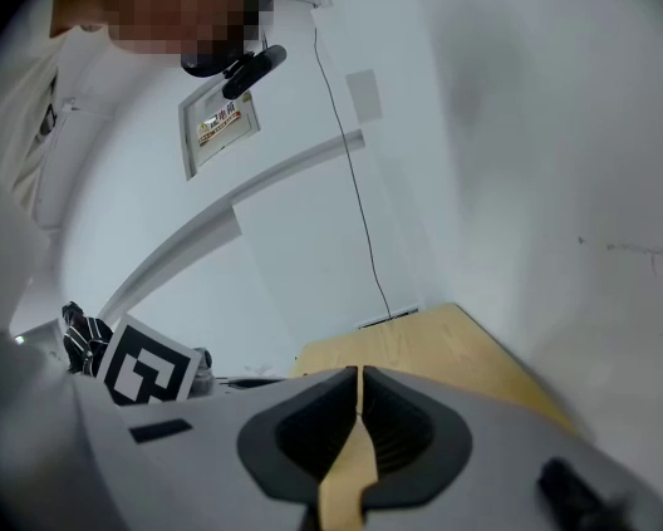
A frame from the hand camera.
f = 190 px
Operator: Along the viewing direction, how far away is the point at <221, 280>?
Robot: The point at <221, 280> sits about 1.040 m away.
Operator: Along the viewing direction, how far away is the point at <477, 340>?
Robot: The point at <477, 340> sits about 0.373 m away.
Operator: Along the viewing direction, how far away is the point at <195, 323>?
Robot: The point at <195, 323> sits about 1.151 m away.
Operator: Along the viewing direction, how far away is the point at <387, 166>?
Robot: The point at <387, 166> sits about 0.669 m away.
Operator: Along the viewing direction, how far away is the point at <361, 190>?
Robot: The point at <361, 190> sits about 0.738 m away.
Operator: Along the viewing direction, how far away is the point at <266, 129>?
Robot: The point at <266, 129> sits about 0.718 m away.
